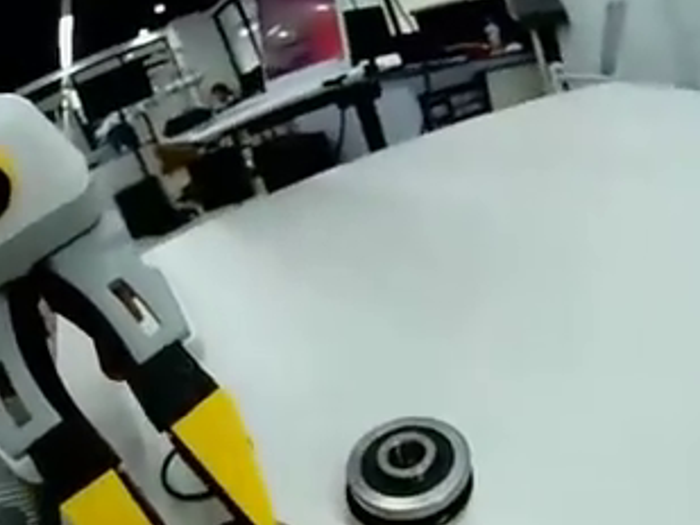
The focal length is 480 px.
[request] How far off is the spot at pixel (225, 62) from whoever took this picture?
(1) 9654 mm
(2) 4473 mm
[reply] 2
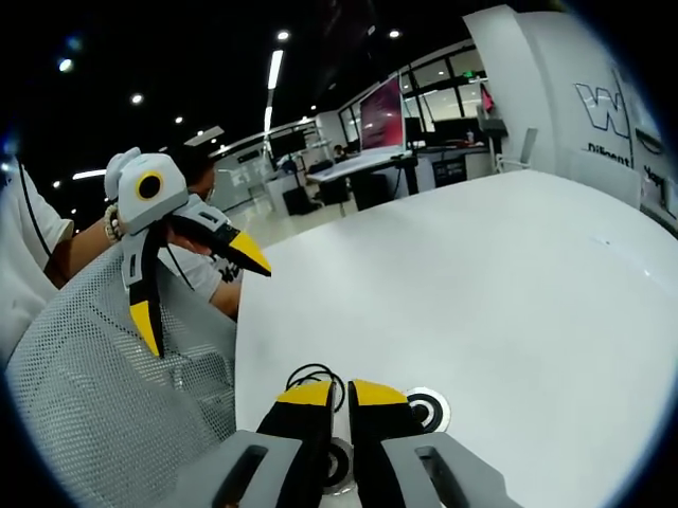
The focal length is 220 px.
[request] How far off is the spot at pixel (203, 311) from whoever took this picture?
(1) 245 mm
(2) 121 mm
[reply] 1
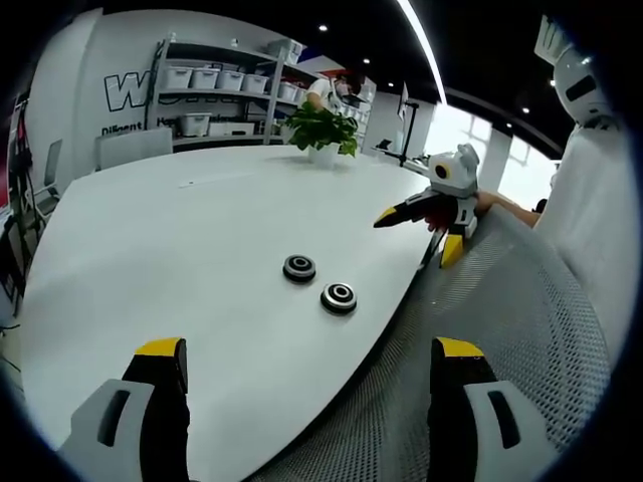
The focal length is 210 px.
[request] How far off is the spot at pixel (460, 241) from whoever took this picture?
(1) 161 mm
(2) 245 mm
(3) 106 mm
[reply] 2
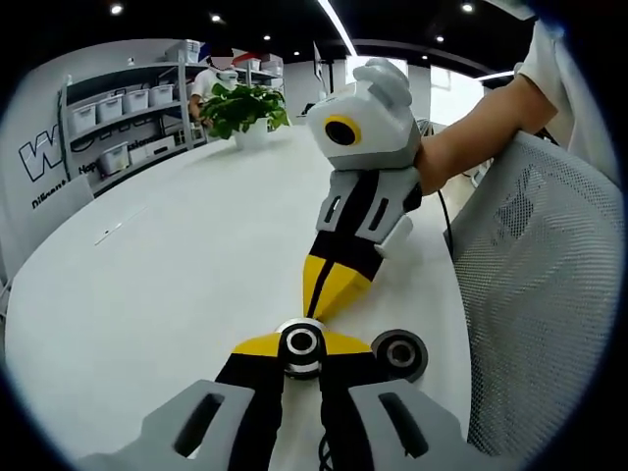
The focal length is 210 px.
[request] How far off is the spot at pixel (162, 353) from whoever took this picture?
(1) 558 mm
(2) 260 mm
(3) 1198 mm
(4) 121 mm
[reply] 4
